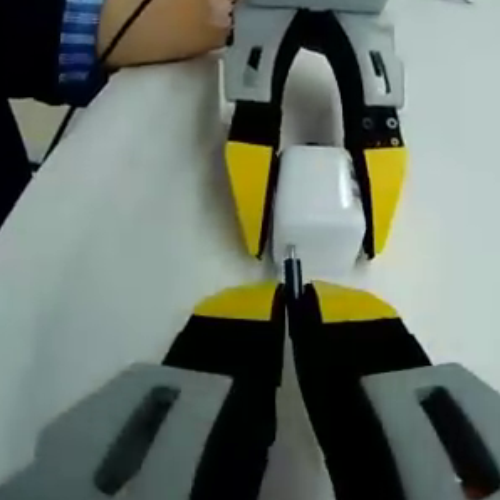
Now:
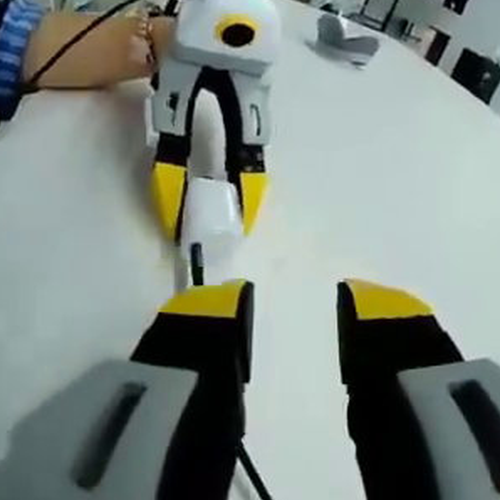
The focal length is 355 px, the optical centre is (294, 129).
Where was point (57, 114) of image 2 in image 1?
[137, 91]
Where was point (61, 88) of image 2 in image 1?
[143, 63]
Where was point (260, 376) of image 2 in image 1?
hidden
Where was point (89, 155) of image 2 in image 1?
[182, 129]
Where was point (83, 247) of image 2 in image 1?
[178, 249]
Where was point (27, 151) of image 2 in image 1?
[103, 138]
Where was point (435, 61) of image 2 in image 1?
out of view
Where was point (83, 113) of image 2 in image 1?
[170, 84]
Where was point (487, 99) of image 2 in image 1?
out of view
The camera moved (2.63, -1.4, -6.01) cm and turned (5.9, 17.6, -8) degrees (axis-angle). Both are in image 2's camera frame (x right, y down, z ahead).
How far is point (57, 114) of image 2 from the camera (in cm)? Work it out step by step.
Match in image 1: (137, 91)
Lens distortion: too large to triangulate
Depth: about 28.0 cm
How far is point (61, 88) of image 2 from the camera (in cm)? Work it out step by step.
Match in image 1: (143, 63)
Lens distortion: too large to triangulate
Depth: about 31.9 cm
